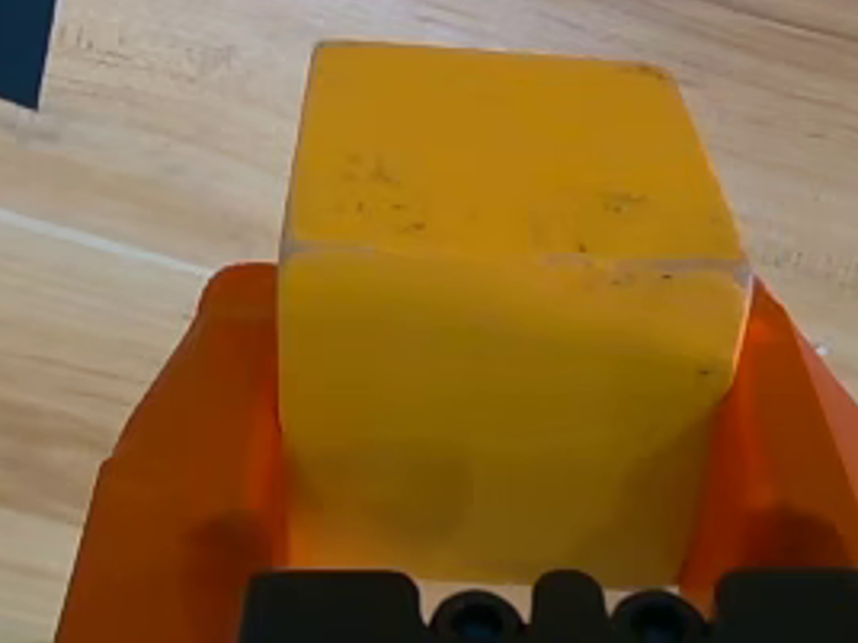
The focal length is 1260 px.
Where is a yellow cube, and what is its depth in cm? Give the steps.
Position in the image: (513, 283)
Opposite edges: (281, 302), (737, 334)
Span in pixels = √((737 - 281)² + (334 - 302)²) = 457 px
True span ≈ 4.3 cm
Depth = focal length · true span / span in pixels = 1260 · 4.3 / 457 = 11.9 cm
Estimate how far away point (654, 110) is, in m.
0.14
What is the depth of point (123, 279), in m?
0.29
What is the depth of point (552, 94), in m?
0.14
